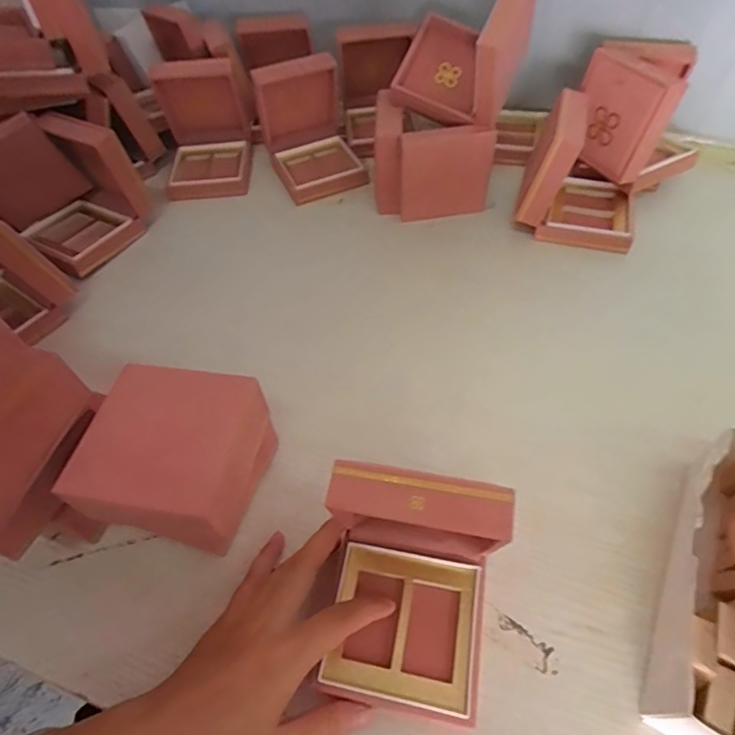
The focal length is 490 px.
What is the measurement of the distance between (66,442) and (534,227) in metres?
0.432

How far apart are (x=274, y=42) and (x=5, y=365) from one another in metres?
0.520

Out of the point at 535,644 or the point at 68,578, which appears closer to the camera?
the point at 535,644

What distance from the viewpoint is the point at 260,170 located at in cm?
57.3

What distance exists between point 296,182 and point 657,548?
475mm

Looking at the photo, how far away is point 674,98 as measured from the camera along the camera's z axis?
16.90 inches

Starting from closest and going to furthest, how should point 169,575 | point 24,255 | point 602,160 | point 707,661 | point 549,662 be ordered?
point 707,661
point 549,662
point 169,575
point 24,255
point 602,160

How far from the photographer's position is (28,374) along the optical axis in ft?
0.796

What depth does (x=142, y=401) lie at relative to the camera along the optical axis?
0.964 ft

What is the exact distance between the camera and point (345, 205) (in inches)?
21.19

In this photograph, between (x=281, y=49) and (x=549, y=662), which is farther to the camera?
(x=281, y=49)

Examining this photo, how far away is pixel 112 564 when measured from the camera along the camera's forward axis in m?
0.332

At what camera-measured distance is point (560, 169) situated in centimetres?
43.9

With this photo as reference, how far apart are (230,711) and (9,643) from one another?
17.9 cm

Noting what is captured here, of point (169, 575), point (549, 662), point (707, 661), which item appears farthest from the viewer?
point (169, 575)

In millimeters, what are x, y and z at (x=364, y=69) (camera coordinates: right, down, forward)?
(-3, -359, 595)

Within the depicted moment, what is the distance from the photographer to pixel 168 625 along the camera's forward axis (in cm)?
30.7

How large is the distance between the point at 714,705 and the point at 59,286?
59.2 cm

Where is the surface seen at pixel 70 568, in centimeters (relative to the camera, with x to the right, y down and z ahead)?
(-19.9, 13.5, 33.1)

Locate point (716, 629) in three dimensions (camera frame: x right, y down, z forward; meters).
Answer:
(0.176, 0.132, 0.249)

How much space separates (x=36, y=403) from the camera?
0.250 m

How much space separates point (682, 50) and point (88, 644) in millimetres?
723

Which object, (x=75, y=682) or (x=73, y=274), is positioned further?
(x=73, y=274)
